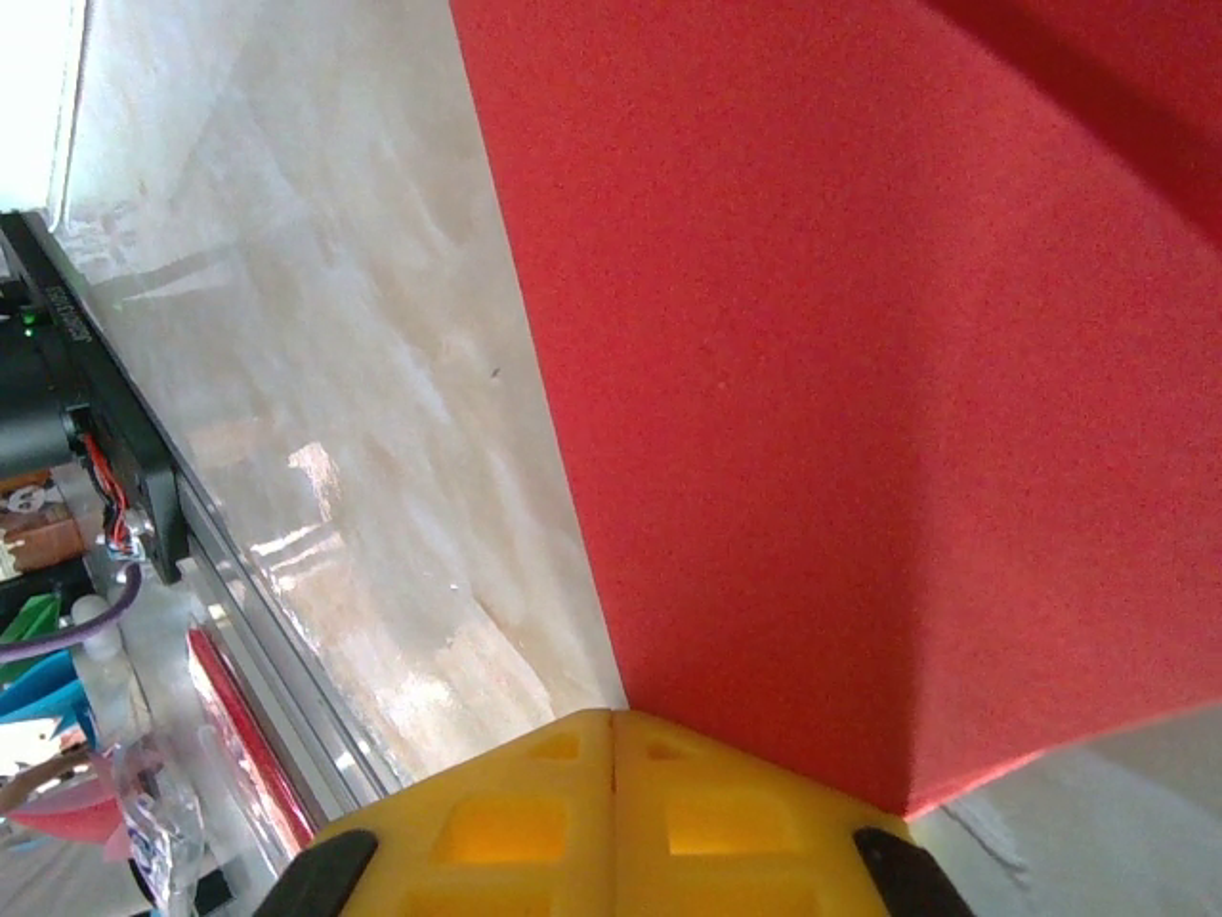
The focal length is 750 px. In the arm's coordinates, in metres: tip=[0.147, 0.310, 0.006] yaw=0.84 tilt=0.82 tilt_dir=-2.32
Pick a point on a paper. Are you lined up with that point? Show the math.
Paper: at (860, 346)
Where the gripper would land if it went straight down: (627, 742)
Offset right in the picture ~ 0.024 m
Offset up in the picture ~ 0.056 m
Picture right, in the arm's axes = (cos(yaw), sin(yaw)) = (cos(0.84), sin(0.84)) = (0.667, 0.745)
Picture up, in the arm's axes = (-sin(yaw), cos(yaw)) = (-0.745, 0.667)
Move = offset right * picture right + offset up * picture up = 0.024 * (0.667, 0.745) + 0.056 * (-0.745, 0.667) = (-0.026, 0.055) m
Goal = tip + move = (0.147, 0.310) + (-0.026, 0.055) = (0.121, 0.365) m
Length of the move = sqrt((-0.026)**2 + 0.055**2) = 0.061 m
Lined up (within 0.02 m)? 0.061 >= 0.02, so no
